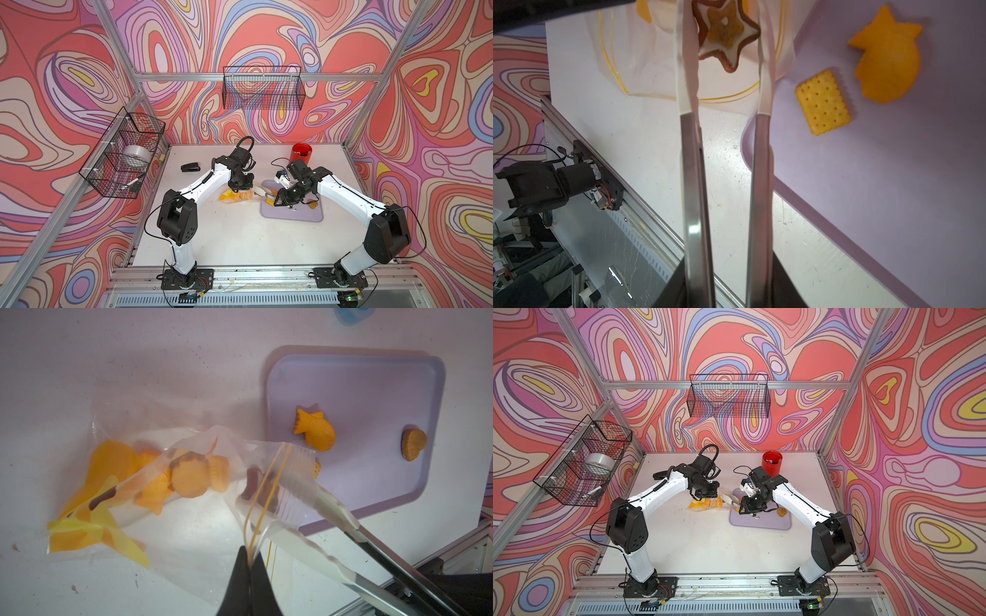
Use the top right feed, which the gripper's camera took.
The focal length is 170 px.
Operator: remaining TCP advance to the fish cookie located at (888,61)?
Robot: 8.3 centimetres
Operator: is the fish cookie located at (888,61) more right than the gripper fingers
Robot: yes
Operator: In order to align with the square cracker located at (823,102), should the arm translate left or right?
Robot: right
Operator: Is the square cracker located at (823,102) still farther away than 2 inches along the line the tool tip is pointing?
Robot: yes
